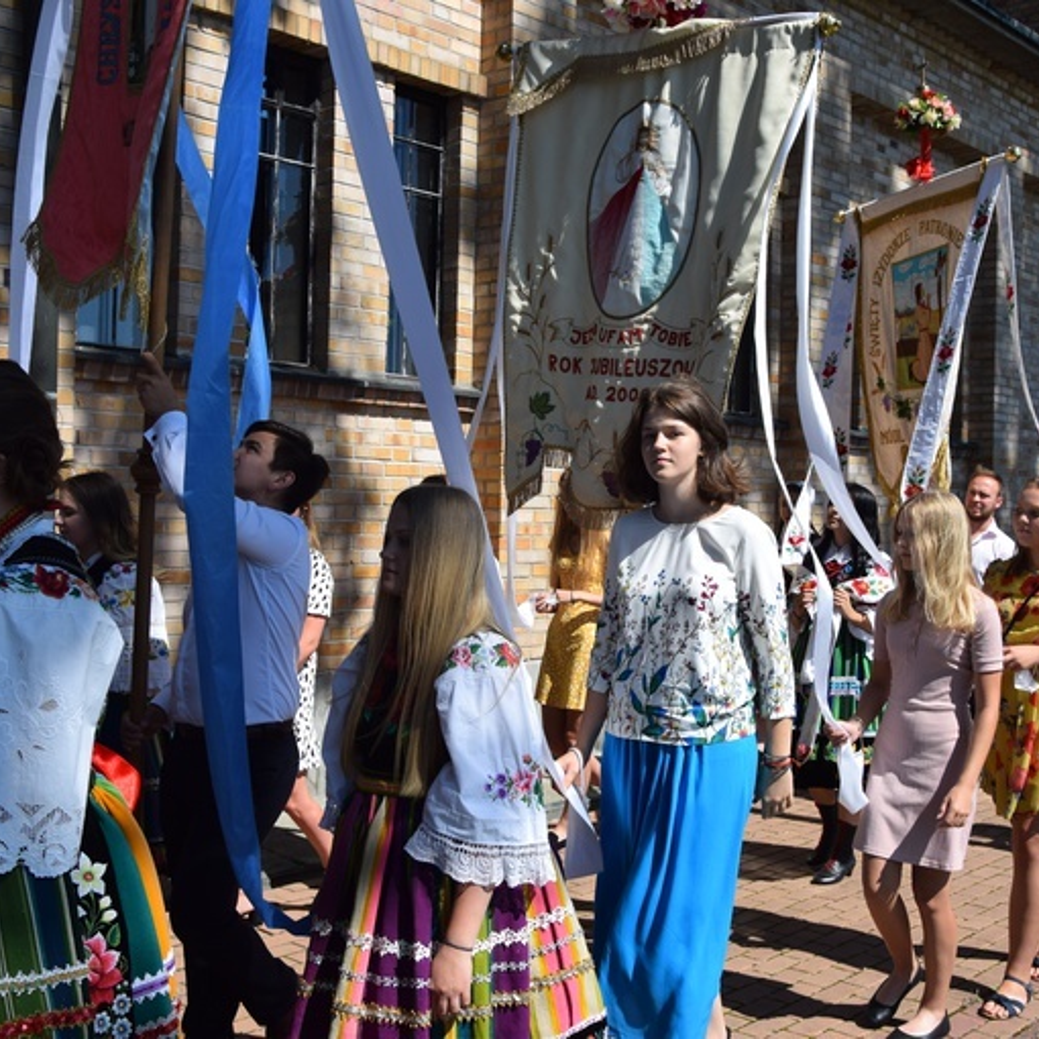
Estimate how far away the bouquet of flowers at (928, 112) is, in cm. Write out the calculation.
Edges: (894, 116), (960, 116)
Real size ≈ 33.6 cm
Size in the image = 960 − 894 = 66 px
Focal length ≈ 1310 px
Distance from the camera = focal length × real size / size in the image = 1310 × 33.6 / 66 = 666.9 cm
